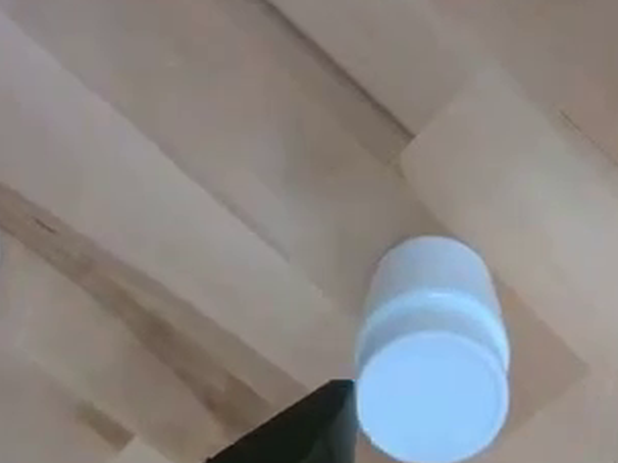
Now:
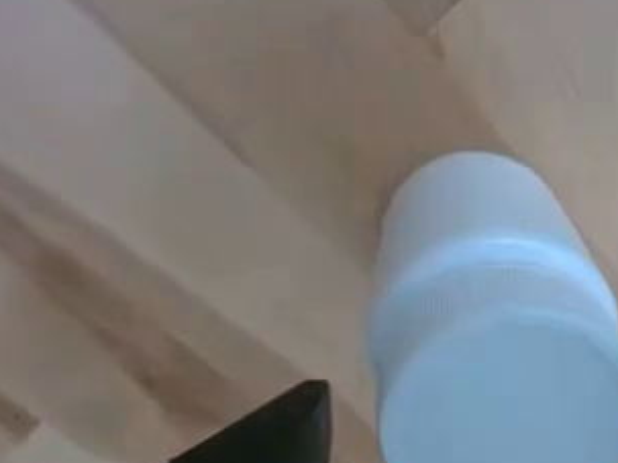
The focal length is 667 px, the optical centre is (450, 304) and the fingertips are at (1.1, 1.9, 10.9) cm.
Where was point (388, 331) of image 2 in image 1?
[364, 351]
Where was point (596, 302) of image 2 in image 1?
[483, 329]
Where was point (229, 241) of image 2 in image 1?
[267, 304]
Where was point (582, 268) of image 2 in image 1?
[484, 311]
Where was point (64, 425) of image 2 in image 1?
[150, 438]
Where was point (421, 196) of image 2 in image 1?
[391, 266]
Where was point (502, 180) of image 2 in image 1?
[445, 254]
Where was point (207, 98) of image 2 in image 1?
[251, 210]
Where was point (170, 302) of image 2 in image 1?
[227, 348]
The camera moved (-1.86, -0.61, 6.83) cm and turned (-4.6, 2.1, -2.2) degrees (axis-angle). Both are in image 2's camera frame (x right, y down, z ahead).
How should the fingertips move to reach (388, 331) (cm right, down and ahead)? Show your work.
In image 1: (364, 351)
Lens distortion: small
Corrected for the turn = (364, 351) rotated by (4.6, -2.1, 2.2) degrees = (339, 294)
Parallax in x = 339 − 388 = -49 px
Pixels from centre = 339 − 450 = -111 px
Depth = (focal length × move right − pixels from centre × move ahead) / parallax = (667 × (-1.86) − (-111) × 6.83) / (-49) = (-1240.62 − (-758.13)) / (-49) = -482.49 / (-49) = 9.8 cm
Right of the camera = (x − centre x) × depth / focal length = (388 − 450) × 9.8 / 667 = -0.9 cm
Down from the camera = (y − centre y) × depth / focal length = (331 − 304) × 9.8 / 667 = 0.4 cm
Offset = (right, down, depth) − fingertips = (-0.9, 0.4, 9.8) − (1.1, 1.9, 10.9) = (-2.0, -1.5, -1.1) cm
Between the fingers? maybe
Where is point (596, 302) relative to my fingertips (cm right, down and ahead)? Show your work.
In image 1: (483, 329)
Lens distortion: small
Corrected for the turn = (483, 329) rotated by (4.6, -2.1, 2.2) degrees = (459, 276)
Parallax in x = 459 − 596 = -137 px
Pixels from centre = 459 − 450 = 9 px
Depth = (focal length × move right − pixels from centre × move ahead) / parallax = (667 × (-1.86) − 9 × 6.83) / (-137) = (-1240.62 − 61.47) / (-137) = -1302.09 / (-137) = 9.5 cm
Right of the camera = (x − centre x) × depth / focal length = (596 − 450) × 9.5 / 667 = 2.1 cm
Down from the camera = (y − centre y) × depth / focal length = (302 − 304) × 9.5 / 667 = 0.0 cm
Offset = (right, down, depth) − fingertips = (2.1, 0.0, 9.5) − (1.1, 1.9, 10.9) = (1.0, -1.9, -1.4) cm
Between the fingers? no
